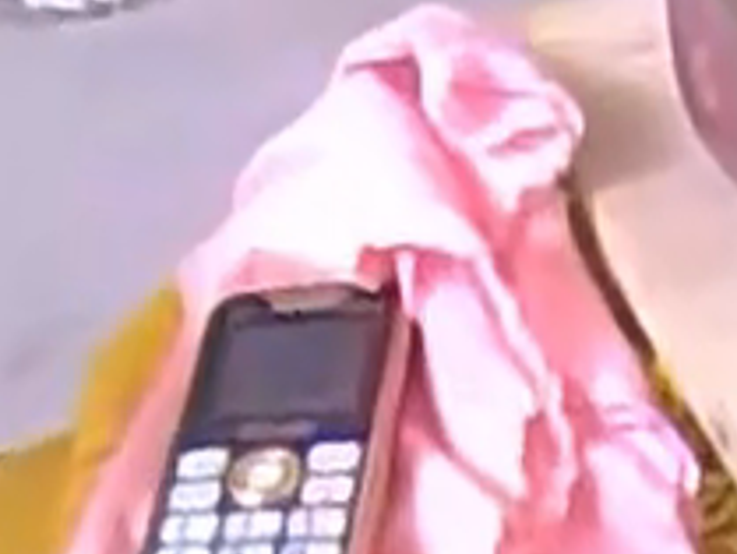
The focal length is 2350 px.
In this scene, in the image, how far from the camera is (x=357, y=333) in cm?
62.0

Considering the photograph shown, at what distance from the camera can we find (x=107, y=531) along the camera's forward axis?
0.606m

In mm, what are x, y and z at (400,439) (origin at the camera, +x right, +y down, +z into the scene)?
(8, 41, 589)

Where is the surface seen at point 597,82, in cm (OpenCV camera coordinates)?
(6.7, -5.6, 67.9)

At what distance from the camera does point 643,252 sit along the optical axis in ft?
1.997

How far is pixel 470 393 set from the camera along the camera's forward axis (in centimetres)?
60.0

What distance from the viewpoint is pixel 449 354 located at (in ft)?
1.992

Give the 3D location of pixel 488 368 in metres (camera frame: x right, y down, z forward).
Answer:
(0.031, 0.023, 0.599)

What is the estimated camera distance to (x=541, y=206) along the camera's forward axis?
633 millimetres

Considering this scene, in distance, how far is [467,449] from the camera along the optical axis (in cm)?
59.7

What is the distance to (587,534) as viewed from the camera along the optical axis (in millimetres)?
599

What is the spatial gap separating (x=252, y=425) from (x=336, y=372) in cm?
2.6

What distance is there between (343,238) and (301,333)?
29mm

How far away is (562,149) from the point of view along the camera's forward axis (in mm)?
631
